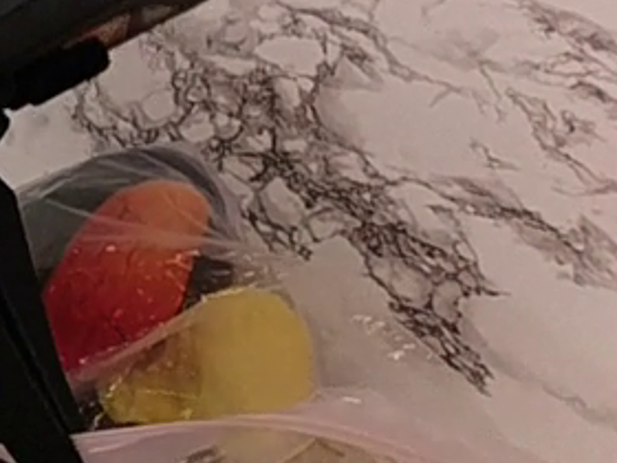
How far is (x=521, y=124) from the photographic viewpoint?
46.4 centimetres

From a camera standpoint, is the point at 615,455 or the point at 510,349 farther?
the point at 510,349

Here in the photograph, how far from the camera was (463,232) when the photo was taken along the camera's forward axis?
0.41 metres

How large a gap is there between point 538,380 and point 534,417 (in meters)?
0.02

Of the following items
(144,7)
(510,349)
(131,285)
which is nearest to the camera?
(144,7)

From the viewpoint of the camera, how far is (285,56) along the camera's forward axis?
538 millimetres

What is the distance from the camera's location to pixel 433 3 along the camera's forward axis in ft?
1.84

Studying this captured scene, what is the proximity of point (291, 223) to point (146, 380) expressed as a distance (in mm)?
179

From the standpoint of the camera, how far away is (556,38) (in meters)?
0.52

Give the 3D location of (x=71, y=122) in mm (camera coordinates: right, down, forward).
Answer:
(-168, -78, 518)

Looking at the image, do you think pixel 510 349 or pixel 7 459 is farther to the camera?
pixel 510 349

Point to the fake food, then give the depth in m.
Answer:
(131,278), 0.294 m

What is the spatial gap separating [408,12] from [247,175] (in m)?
0.20

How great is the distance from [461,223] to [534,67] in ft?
0.49

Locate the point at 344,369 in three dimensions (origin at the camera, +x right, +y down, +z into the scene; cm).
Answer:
(1.9, 6.7, 36.8)

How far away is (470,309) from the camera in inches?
15.06

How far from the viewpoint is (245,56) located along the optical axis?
0.54 m

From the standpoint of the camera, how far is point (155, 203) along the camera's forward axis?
32.0 cm
